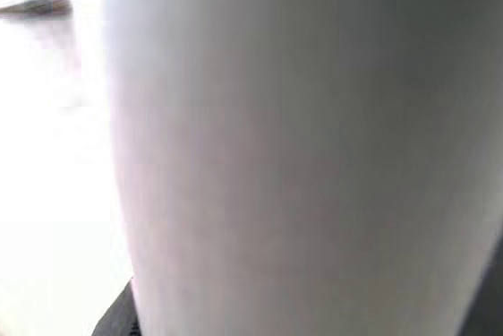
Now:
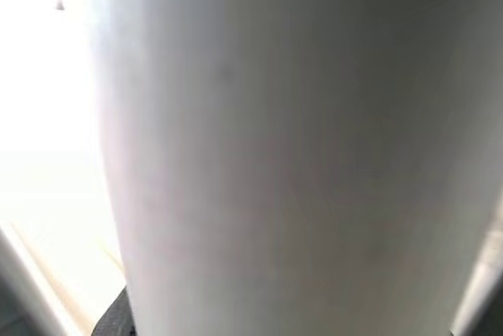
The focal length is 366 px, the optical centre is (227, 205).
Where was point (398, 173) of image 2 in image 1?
out of view
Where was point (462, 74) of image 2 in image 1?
out of view
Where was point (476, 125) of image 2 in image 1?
out of view
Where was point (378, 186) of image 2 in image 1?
out of view
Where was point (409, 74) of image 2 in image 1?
out of view
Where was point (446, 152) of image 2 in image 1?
out of view
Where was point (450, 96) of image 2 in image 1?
out of view
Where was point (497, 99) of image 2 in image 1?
out of view
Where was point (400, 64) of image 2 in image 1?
out of view
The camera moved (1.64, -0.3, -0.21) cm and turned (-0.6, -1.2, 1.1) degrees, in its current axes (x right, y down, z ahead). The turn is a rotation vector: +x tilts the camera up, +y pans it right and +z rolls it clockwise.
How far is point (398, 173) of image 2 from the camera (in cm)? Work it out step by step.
Same point in image 1: out of view, so can't triangulate
Depth ≈ 4.2 cm
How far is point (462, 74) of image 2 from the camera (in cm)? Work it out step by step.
Same point in image 1: out of view, so can't triangulate
Depth ≈ 3.9 cm
